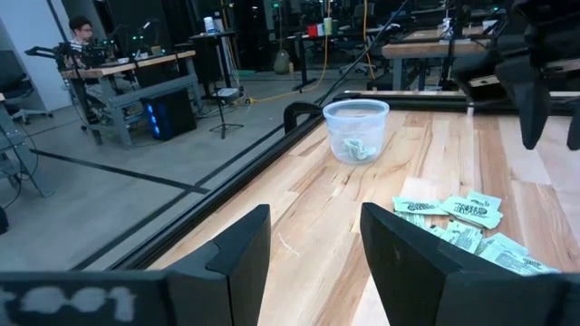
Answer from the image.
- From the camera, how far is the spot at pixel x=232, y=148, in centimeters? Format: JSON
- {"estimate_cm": 275.0}
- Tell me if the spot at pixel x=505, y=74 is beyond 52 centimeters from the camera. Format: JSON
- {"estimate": false}
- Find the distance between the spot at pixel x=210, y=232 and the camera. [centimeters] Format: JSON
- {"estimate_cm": 36.4}
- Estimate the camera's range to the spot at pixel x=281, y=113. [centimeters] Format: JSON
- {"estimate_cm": 352.6}
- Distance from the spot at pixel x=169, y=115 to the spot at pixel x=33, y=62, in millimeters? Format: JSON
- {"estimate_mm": 3046}
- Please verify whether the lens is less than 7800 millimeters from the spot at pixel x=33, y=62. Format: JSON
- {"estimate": true}
